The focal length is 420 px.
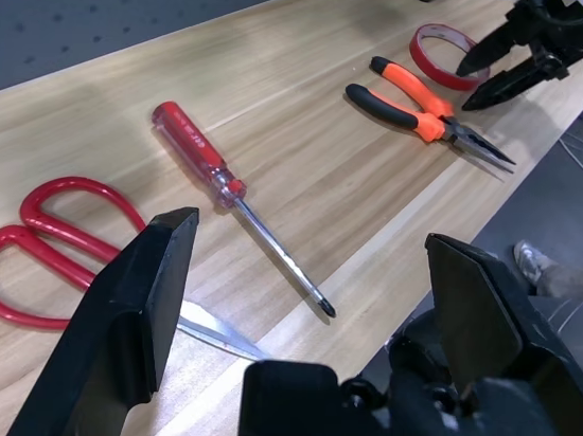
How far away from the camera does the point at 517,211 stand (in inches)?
46.89

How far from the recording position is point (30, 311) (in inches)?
9.06

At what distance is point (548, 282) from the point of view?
1.049m

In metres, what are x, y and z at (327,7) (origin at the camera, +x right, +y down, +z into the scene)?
(0.037, -0.220, 0.432)

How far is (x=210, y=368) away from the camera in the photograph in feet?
0.774

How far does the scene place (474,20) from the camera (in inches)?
18.78

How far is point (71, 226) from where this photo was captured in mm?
240

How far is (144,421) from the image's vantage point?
21.6cm

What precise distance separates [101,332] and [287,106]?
305mm

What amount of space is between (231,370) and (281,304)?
5.0 cm

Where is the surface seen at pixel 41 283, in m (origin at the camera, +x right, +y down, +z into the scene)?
(-0.146, 0.038, 0.241)

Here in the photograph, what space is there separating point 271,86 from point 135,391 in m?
0.314

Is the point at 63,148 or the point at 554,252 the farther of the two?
the point at 554,252

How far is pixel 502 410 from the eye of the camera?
64 millimetres

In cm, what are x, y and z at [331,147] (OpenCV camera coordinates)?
(3.2, -5.7, 33.7)

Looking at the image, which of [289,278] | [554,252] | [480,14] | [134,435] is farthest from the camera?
[554,252]

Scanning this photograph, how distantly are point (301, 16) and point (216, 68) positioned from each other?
12.1 cm

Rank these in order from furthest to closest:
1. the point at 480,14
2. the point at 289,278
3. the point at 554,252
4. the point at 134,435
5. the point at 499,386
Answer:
the point at 554,252 → the point at 480,14 → the point at 289,278 → the point at 134,435 → the point at 499,386

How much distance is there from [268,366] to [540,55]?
13.76 inches

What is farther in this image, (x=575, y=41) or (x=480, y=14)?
(x=480, y=14)

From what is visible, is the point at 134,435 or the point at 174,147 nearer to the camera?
the point at 134,435

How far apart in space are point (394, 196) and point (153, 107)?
0.655 ft

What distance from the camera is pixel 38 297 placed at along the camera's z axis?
0.773ft
